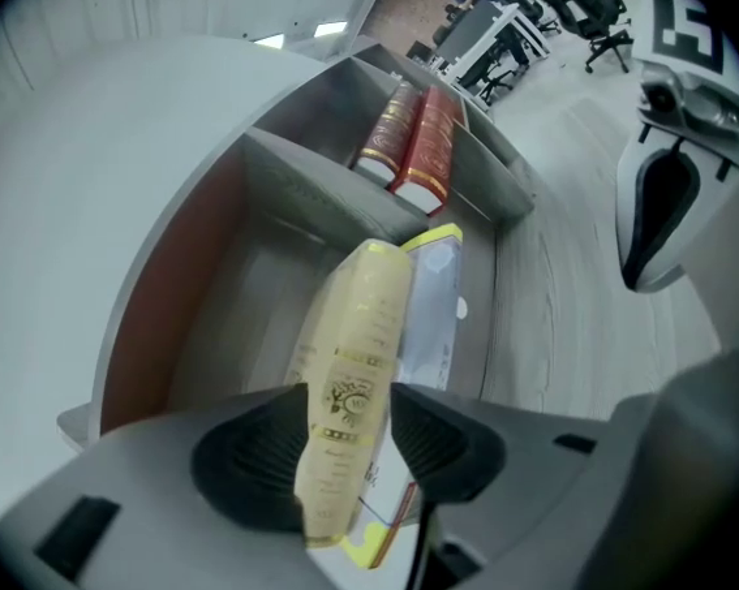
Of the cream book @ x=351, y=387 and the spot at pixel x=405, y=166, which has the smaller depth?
The cream book @ x=351, y=387.

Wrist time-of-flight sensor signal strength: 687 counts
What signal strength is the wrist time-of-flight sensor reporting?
The wrist time-of-flight sensor reports a signal strength of 687 counts.

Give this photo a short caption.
Gripper reaching for a book on a shelf

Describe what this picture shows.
A gripper's two dark fingers are on either side of a book in a grey shelf unit, with more books further along and office chairs and a desk in the background.

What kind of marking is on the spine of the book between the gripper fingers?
An ornate emblem with gold bands

